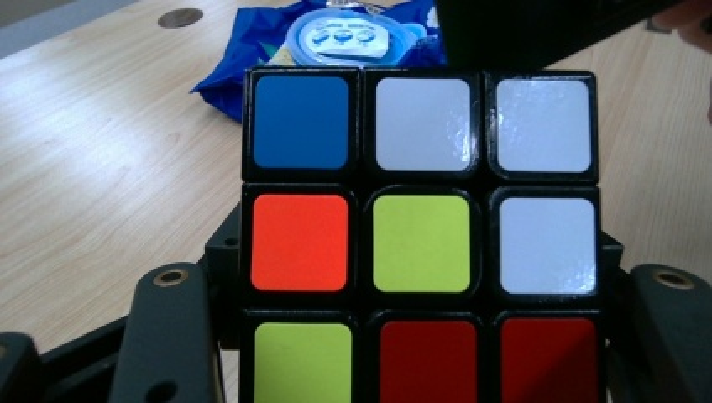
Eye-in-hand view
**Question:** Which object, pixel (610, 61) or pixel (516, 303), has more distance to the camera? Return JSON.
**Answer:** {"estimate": "pixel (610, 61)"}

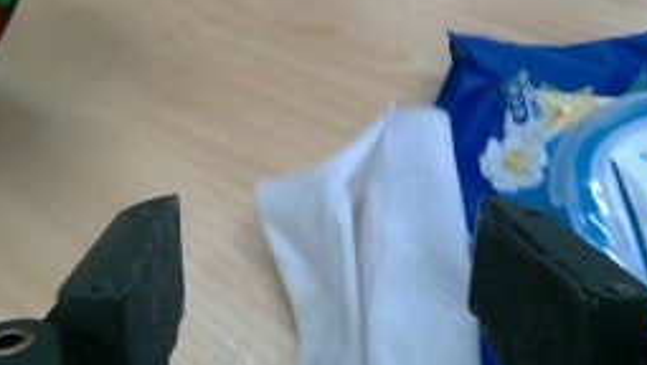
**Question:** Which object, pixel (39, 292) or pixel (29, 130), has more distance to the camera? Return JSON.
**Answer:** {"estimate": "pixel (29, 130)"}

